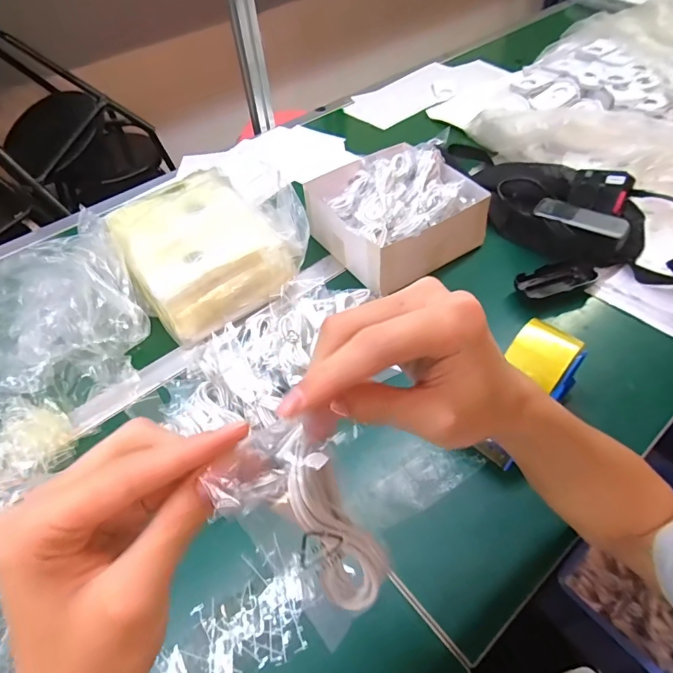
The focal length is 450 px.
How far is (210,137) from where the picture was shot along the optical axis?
1224mm

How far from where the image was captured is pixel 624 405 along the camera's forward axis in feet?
1.72

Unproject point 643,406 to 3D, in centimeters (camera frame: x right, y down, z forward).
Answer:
(35.4, 8.1, 51.5)

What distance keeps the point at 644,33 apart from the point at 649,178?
0.49 m

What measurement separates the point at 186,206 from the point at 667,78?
90.5cm

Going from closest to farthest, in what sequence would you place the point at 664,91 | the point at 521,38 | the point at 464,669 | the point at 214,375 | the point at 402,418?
the point at 402,418, the point at 464,669, the point at 214,375, the point at 664,91, the point at 521,38

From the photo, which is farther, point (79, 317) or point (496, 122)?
point (496, 122)

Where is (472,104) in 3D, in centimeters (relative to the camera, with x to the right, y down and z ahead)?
(29.0, -49.1, 94.7)

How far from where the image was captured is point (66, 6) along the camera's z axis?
1.04m

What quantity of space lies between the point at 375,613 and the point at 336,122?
38.62 inches

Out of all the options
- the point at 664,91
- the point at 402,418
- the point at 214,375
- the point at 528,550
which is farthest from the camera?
the point at 664,91

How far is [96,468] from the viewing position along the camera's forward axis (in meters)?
0.17

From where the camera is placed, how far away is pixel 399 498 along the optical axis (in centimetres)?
45.4

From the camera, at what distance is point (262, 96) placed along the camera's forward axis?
3.147 feet

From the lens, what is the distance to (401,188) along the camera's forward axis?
67.9 centimetres

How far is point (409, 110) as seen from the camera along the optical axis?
1.01 metres

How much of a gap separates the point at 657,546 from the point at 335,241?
0.52 meters

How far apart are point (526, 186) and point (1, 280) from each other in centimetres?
80.0

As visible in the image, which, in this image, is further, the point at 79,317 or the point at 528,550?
the point at 79,317

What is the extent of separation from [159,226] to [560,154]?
0.71m

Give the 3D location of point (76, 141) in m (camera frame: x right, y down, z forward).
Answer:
(-0.720, -0.539, 1.235)

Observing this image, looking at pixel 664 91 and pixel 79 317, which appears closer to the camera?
pixel 79 317

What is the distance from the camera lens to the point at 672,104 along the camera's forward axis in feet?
2.68
